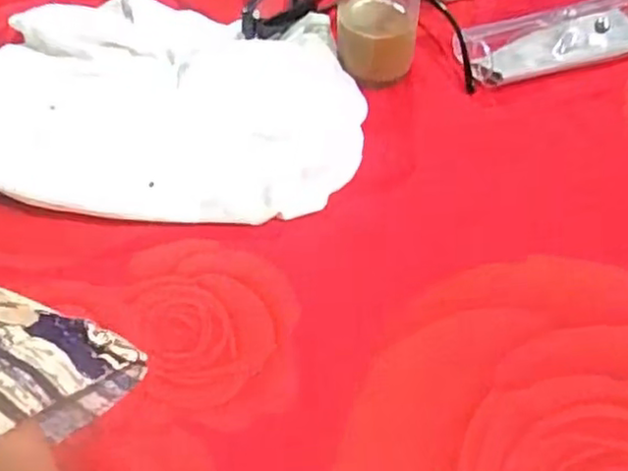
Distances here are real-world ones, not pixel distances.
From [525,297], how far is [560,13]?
0.220 m

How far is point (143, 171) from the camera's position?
0.362 metres

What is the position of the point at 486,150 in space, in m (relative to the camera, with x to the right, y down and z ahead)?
(0.102, -0.050, 0.389)

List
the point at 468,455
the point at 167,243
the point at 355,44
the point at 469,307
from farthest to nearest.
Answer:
the point at 355,44, the point at 167,243, the point at 469,307, the point at 468,455

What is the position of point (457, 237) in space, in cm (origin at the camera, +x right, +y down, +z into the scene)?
(7.7, 0.1, 35.1)

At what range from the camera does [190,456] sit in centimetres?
28.9

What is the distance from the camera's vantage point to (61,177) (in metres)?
0.362

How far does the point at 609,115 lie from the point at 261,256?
23.1cm

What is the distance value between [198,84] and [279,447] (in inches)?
8.35

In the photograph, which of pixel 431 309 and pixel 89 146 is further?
pixel 89 146

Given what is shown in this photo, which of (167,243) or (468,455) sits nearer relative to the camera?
(468,455)

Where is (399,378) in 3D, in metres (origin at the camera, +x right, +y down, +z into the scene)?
(0.040, 0.066, 0.306)

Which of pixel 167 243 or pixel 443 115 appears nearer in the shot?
pixel 167 243

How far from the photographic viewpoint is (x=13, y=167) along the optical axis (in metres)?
0.364

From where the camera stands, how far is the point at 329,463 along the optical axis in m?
0.285

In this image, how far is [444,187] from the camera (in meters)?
0.377

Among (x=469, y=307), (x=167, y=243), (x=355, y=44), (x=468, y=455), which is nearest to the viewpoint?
(x=468, y=455)

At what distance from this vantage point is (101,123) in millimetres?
385

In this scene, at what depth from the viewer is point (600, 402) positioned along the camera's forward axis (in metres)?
0.292

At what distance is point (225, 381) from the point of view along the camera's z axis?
12.22 inches

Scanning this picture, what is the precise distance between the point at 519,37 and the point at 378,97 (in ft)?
0.342

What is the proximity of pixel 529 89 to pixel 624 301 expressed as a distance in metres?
0.157

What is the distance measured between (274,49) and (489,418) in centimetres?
24.2
